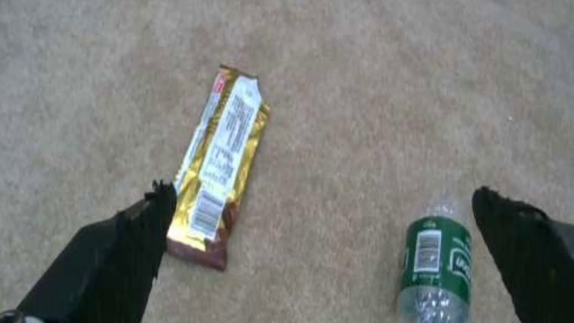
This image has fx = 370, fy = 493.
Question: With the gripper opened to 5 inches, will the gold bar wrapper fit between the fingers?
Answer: yes

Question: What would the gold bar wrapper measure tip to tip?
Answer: The longest measurement of the gold bar wrapper is around 7.5 inches.

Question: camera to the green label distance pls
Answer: The range from the camera to the green label is 11.7 inches.

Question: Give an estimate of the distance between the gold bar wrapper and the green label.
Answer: The estimated distance from the green label to the gold bar wrapper is 8.4 inches.

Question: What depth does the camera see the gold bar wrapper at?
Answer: From where the picture was taken, the gold bar wrapper is about 14.3 inches away.

